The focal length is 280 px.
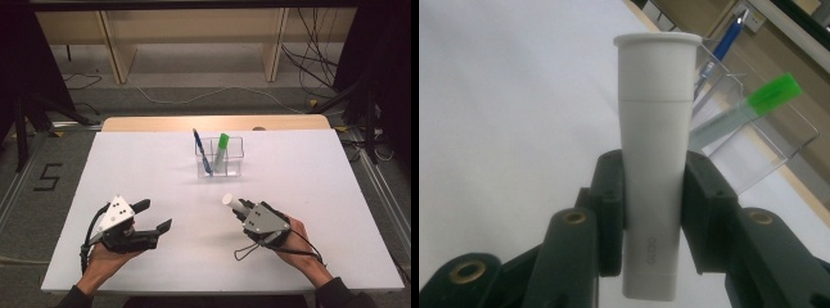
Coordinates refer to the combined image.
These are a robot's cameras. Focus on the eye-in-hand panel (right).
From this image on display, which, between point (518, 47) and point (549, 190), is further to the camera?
point (518, 47)

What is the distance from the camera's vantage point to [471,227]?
156mm

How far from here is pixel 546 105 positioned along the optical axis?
0.247 m

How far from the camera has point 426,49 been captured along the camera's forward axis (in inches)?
8.64

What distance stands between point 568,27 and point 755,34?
145.4cm

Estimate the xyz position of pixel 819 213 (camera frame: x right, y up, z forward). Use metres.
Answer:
(0.302, -0.093, 0.428)

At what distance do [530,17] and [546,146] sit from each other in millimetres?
195

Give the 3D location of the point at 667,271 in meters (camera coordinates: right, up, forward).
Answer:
(0.014, -0.039, 0.091)

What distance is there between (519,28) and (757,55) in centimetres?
153.3

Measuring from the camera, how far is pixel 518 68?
26.0cm

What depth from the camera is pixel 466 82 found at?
218 millimetres

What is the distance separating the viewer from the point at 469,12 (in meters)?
0.277

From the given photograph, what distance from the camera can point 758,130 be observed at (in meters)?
0.219

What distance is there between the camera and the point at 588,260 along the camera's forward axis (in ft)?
0.173

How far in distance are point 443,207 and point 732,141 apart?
0.704 ft

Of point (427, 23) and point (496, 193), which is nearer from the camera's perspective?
point (496, 193)

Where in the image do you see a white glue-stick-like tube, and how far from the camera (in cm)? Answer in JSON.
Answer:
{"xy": [653, 159], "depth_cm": 7.7}

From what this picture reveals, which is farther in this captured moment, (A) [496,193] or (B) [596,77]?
(B) [596,77]
